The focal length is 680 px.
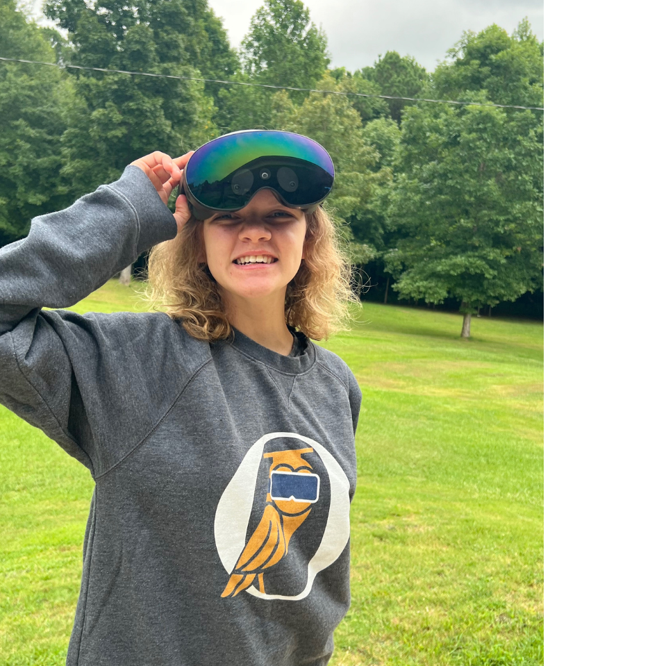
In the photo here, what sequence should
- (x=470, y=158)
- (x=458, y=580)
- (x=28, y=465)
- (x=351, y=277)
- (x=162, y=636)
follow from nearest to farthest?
(x=162, y=636) < (x=351, y=277) < (x=458, y=580) < (x=28, y=465) < (x=470, y=158)

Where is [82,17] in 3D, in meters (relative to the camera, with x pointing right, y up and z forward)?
(-10.18, 12.83, 27.50)

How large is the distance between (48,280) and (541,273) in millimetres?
27306

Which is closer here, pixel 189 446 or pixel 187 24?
pixel 189 446

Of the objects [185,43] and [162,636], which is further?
[185,43]

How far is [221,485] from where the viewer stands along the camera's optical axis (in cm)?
135

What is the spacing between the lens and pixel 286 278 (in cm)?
165

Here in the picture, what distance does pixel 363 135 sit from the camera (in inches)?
1319

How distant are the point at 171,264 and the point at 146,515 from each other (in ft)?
2.29

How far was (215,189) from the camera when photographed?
1563 mm

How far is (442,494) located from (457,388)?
7.10 meters

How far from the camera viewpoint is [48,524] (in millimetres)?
5443

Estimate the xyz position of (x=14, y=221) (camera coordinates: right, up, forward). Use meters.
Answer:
(-13.14, 4.59, 27.76)

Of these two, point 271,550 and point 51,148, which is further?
point 51,148

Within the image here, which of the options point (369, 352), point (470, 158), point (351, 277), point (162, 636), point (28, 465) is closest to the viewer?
point (162, 636)

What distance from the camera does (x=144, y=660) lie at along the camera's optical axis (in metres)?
1.31

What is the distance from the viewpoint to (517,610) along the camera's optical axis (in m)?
4.09

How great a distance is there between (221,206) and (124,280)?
2532cm

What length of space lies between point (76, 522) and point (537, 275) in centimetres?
2321

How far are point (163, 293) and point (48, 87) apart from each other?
101 feet

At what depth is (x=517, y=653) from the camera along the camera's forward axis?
11.7 feet

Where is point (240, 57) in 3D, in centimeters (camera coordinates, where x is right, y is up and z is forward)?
(-494, 1469, 3626)

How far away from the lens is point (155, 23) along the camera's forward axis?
28.6m
